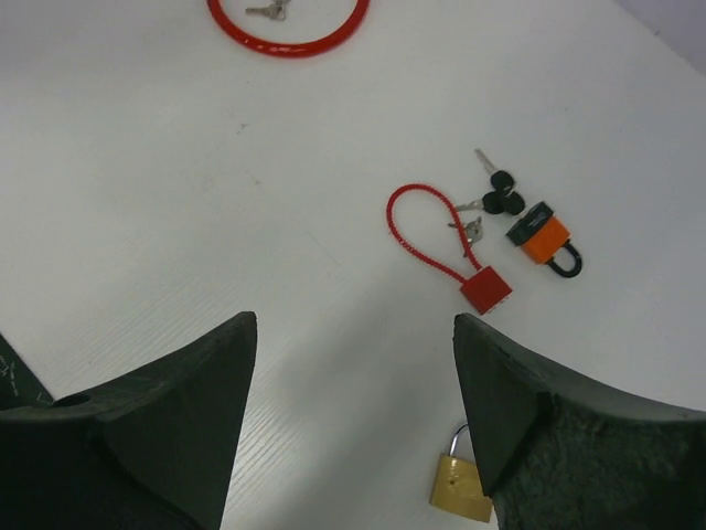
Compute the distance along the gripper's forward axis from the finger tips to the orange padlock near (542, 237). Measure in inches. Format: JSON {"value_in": 7.5}
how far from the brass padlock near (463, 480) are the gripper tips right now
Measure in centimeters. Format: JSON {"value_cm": 24.9}
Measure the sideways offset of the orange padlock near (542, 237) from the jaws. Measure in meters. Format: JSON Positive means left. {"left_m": -0.167}
